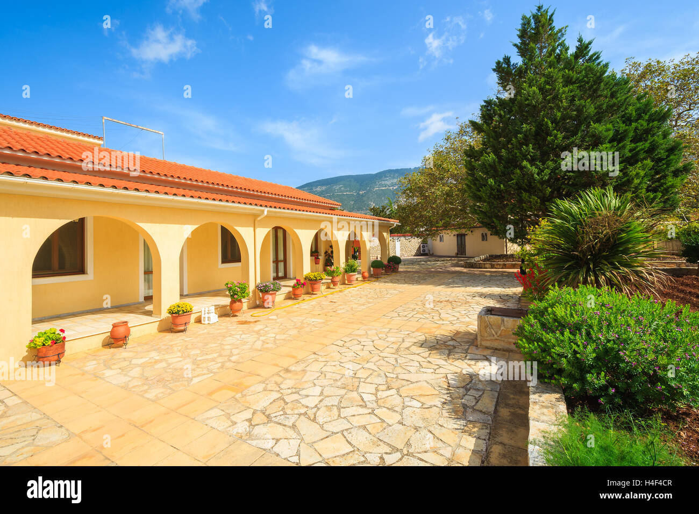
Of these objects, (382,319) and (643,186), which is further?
(643,186)

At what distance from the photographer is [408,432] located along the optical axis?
339 centimetres

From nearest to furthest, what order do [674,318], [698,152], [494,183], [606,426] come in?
[606,426]
[674,318]
[494,183]
[698,152]

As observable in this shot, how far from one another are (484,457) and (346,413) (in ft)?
5.33

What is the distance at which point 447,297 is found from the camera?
38.9ft

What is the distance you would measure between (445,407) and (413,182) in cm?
2160

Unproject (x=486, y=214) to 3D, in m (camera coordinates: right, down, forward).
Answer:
(7.77, -2.42, 17.05)

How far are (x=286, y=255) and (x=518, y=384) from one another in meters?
13.1

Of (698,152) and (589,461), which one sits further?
(698,152)

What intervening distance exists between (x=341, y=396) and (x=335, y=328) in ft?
11.6

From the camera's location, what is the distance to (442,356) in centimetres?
571

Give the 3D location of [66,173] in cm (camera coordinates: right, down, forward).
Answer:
(-622, -183, 663)

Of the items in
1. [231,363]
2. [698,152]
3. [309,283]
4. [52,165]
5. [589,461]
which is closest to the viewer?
[589,461]

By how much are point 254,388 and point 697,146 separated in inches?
1144

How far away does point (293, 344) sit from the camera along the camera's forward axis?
21.5 ft

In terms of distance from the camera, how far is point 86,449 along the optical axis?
126 inches

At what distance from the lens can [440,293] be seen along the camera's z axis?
1280cm

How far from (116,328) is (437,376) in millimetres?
6613

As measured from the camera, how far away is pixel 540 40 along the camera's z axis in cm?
1709

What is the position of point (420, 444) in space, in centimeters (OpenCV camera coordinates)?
(74, 197, 316)

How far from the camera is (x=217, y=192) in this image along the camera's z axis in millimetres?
12164

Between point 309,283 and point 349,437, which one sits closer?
point 349,437

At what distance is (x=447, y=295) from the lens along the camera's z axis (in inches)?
482
